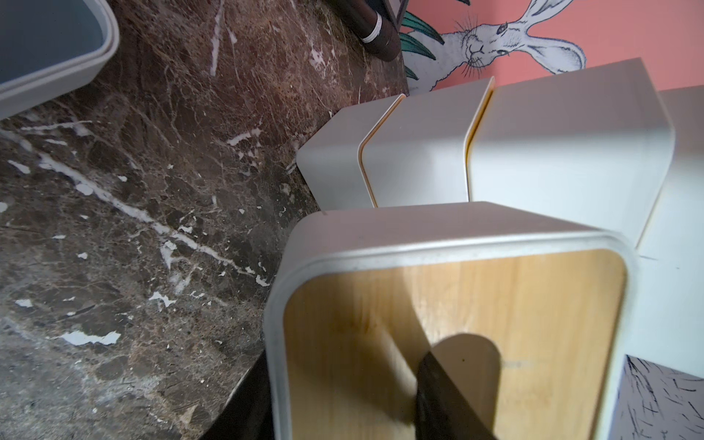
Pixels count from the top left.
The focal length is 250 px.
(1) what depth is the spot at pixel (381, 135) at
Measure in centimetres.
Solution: about 23.8 centimetres
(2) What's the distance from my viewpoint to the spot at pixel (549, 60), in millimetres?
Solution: about 418 millimetres
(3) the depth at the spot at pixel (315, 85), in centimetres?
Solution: about 31.3 centimetres
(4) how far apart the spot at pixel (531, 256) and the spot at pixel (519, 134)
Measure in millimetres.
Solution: about 127 millimetres
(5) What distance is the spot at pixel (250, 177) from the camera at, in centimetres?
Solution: about 25.6 centimetres
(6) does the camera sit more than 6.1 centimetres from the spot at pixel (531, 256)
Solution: yes
